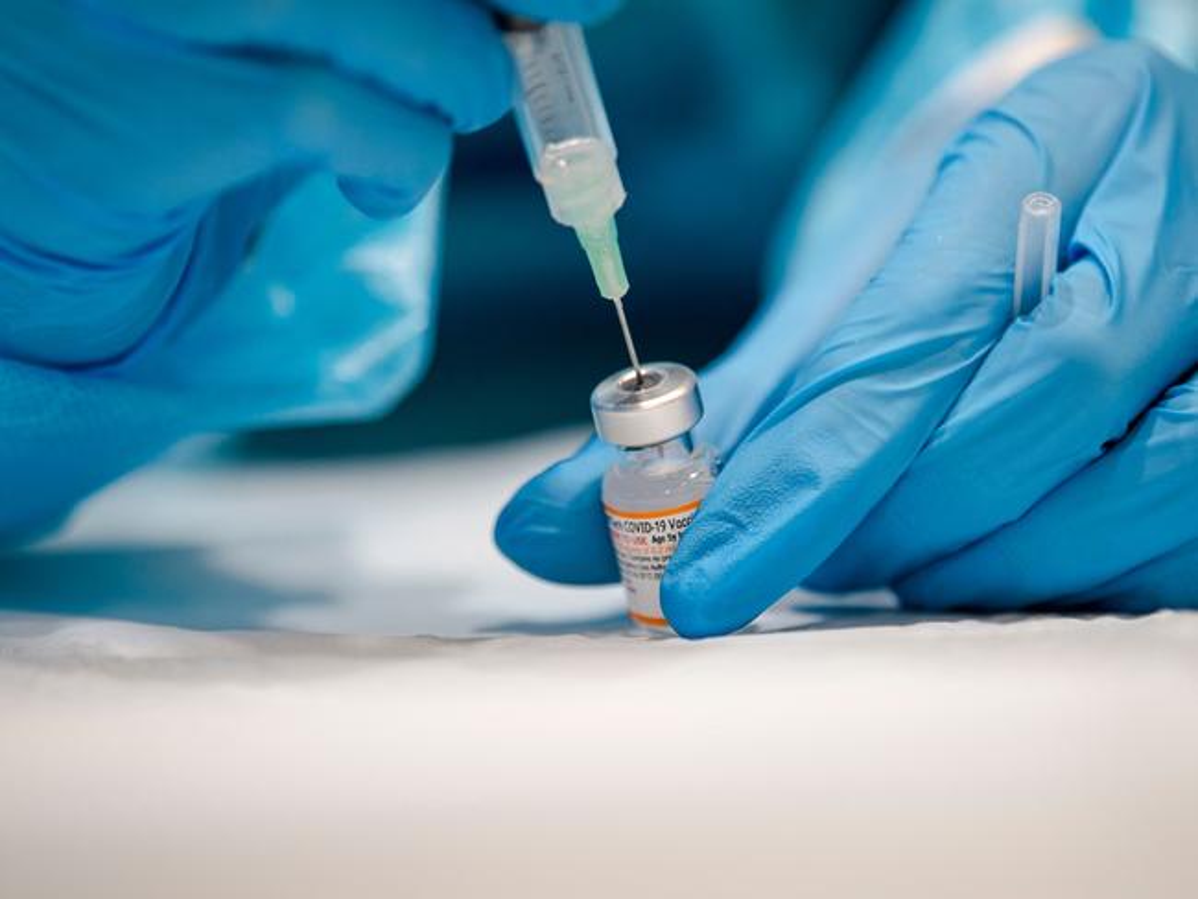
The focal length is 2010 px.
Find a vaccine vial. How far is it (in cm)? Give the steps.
Pixel: (651, 476)
Opposite edges: (647, 627), (653, 363)
Size in the image = sqrt((653 - 647)**2 + (627 - 363)**2) = 264 px
True size ~ 3.3 cm
Depth = focal length * true size / size in the image = 2010 * 3.3 / 264 = 25.1 cm
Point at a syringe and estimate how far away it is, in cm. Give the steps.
Pixel: (572, 146)
Opposite edges: (531, 21), (638, 374)
Size in the image = sqrt((638 - 531)**2 + (374 - 21)**2) = 369 px
True size ~ 4.6 cm
Depth = focal length * true size / size in the image = 2010 * 4.6 / 369 = 25.1 cm
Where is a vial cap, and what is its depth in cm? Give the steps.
Pixel: (645, 406)
Opposite edges: (594, 417), (697, 393)
Size in the image = sqrt((697 - 594)**2 + (417 - 393)**2) = 106 px
True size ~ 1.3 cm
Depth = focal length * true size / size in the image = 2010 * 1.3 / 106 = 24.7 cm
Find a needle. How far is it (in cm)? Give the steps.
Pixel: (629, 341)
Opposite edges: (616, 299), (642, 384)
Size in the image = sqrt((642 - 616)**2 + (384 - 299)**2) = 89 px
True size ~ 1.1 cm
Depth = focal length * true size / size in the image = 2010 * 1.1 / 89 = 24.8 cm
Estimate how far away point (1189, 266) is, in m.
0.260
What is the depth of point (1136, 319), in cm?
25.1
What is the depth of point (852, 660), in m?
0.231
